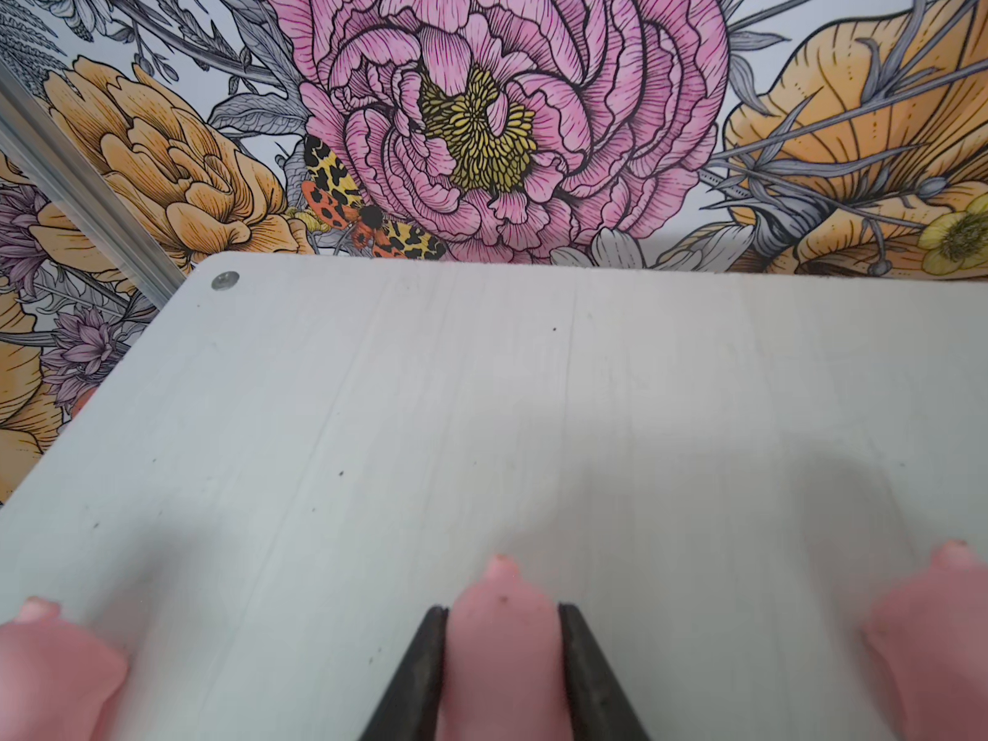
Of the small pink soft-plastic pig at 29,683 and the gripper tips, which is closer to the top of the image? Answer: the gripper tips
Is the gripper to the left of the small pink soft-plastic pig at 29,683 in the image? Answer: no
